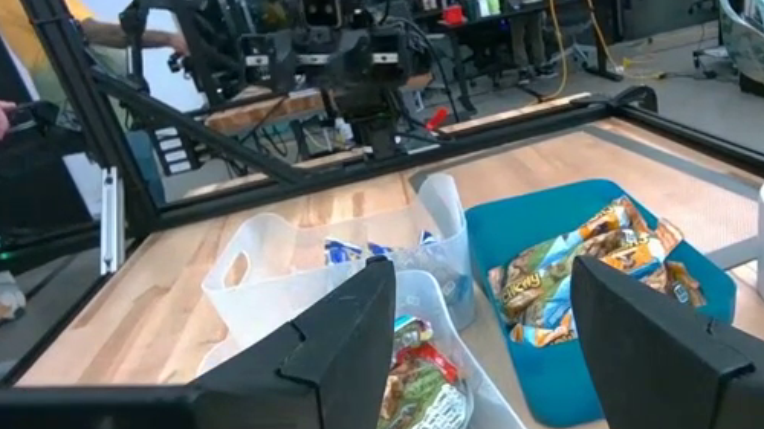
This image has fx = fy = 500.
Question: Left or right: which way must the jaws travel to line up with the teal tray at column 552, row 383? Answer in JSON.
Answer: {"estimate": "right"}

Question: Measured only along the gripper's pointing direction, how far away from the fingertips is the teal tray at column 552, row 383 (centimetres)? Answer in JSON.
Answer: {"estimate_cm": 11.6}

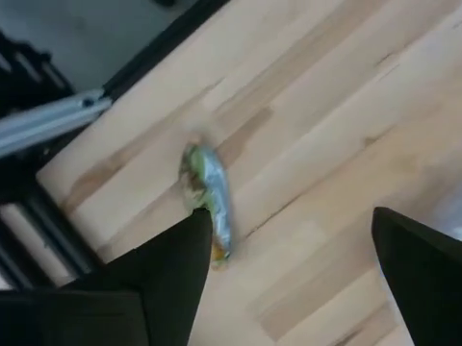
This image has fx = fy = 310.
Question: Left or right: which way must the jaws travel to line up with the lone granola bar? Answer in JSON.
Answer: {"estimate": "left"}

Question: Measured only along the gripper's pointing direction, how far away from the fingertips is the lone granola bar (centimetres)? Answer in JSON.
Answer: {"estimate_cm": 15.4}

